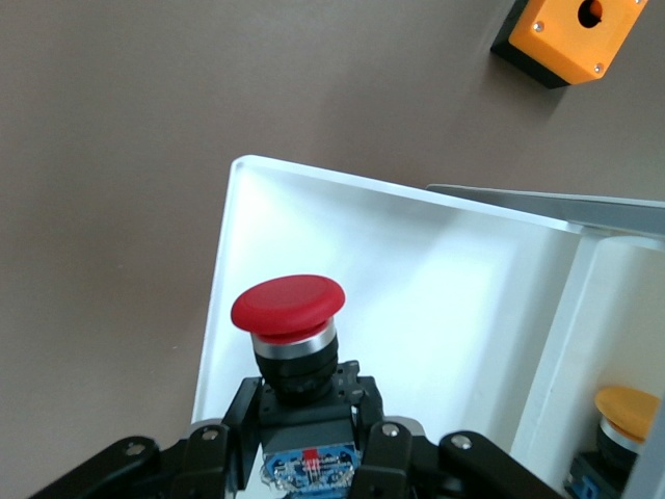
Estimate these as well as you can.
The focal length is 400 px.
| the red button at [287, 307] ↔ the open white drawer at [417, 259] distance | 12.5cm. |
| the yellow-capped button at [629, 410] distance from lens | 23.4cm. |
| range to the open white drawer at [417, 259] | 24.3cm. |
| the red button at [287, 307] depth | 13.8cm. |
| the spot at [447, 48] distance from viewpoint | 36.9cm. |
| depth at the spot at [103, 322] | 38.6cm. |
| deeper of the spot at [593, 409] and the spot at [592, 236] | The spot at [593, 409]. |
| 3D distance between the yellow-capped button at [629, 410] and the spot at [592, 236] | 11.4cm. |
